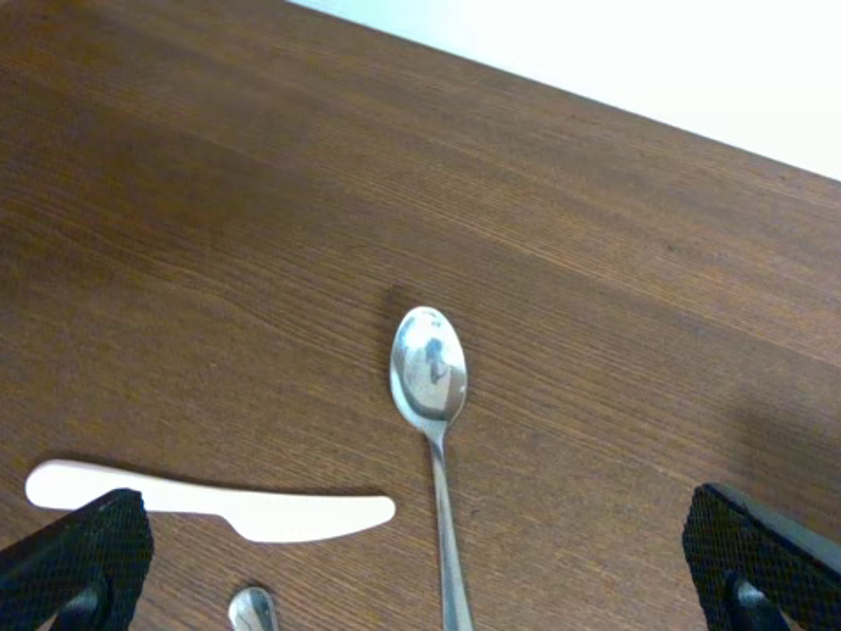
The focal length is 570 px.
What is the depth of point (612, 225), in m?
0.366
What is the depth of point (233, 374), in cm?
30.8
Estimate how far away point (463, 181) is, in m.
0.375
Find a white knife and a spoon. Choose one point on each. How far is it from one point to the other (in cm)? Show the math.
White knife: pixel (274, 517), depth ≈ 27.6 cm
Spoon: pixel (426, 360), depth ≈ 29.6 cm
Gap in the image plane ≈ 10.6 cm
Depth gap = 29.6 - 27.6 = 2.0 cm
Distance = √(gap in the image plane² + depth gap²) = √(10.6² + 2.0²) = 10.8 cm
